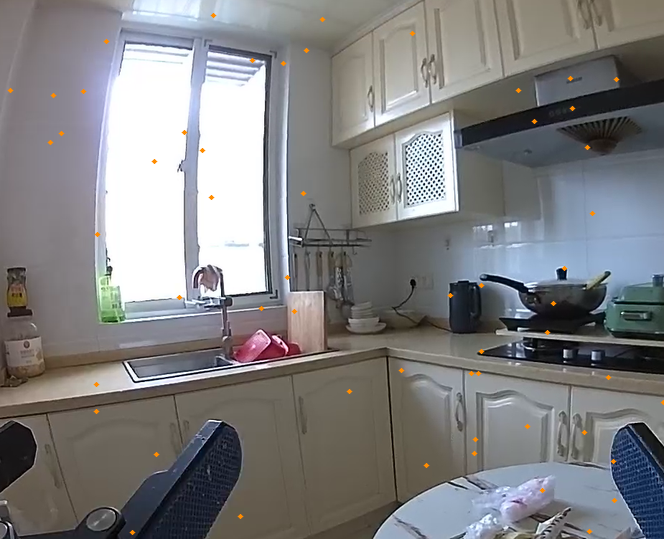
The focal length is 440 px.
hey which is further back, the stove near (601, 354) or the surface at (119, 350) surface at (119, 350)
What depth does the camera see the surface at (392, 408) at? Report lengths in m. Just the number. 1.83
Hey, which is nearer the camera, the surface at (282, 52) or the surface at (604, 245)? surface at (604, 245)
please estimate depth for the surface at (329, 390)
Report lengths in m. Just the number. 1.68
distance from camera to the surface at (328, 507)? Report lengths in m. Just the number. 1.66
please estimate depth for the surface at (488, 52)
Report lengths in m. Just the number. 1.49
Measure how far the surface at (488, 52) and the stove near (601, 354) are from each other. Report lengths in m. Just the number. 1.18
